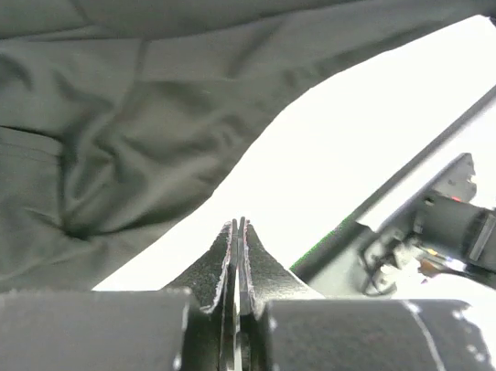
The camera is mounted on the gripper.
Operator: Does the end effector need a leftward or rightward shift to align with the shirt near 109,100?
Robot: left
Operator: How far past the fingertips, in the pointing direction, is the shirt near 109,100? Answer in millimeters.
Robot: 108
